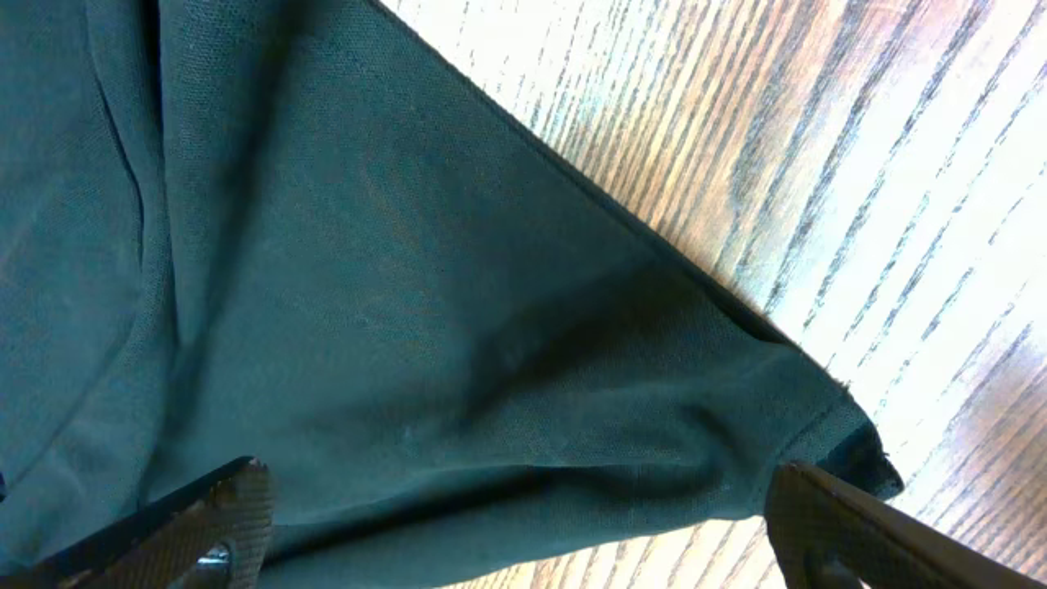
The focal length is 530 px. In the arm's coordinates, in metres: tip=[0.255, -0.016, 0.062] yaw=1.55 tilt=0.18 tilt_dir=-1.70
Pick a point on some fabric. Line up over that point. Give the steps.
Fabric: pixel (329, 287)
Where the gripper would land: (562, 316)
Offset right in the image ≈ -0.076 m
Offset up in the image ≈ 0.003 m
Image right, in the arm's axes = (cos(yaw), sin(yaw)) = (cos(1.55), sin(1.55)) = (0.021, 1.000)
Image up, in the arm's axes = (-sin(yaw), cos(yaw)) = (-1.000, 0.021)
Move = offset right · image right + offset up · image up = -0.076 · (0.021, 1.000) + 0.003 · (-1.000, 0.021) = (-0.005, -0.076) m
New position = tip + move = (0.255, -0.016) + (-0.005, -0.076) = (0.250, -0.092) m
Distance to move = √((-0.005)² + (-0.076)²) = 0.076 m
Lined up before moving (within 0.02 m)? 0.076 ≥ 0.02, so no
